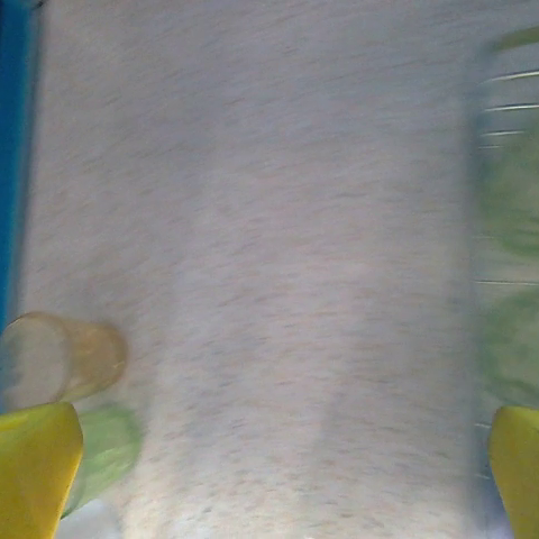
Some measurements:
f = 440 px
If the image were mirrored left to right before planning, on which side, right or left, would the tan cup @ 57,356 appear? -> right
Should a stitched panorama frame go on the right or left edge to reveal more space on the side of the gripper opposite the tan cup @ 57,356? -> right
